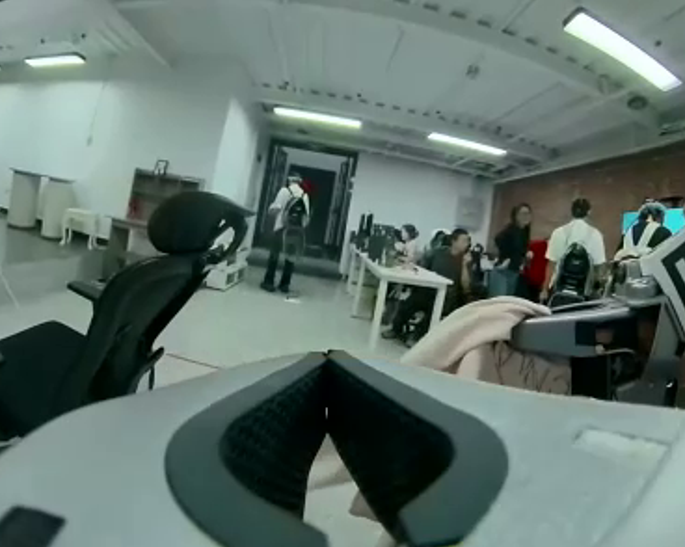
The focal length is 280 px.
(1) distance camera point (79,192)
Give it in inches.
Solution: 105.3
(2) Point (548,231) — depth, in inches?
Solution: 164.7
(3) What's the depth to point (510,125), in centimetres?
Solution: 341.1
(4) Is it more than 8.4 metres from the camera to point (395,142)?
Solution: no
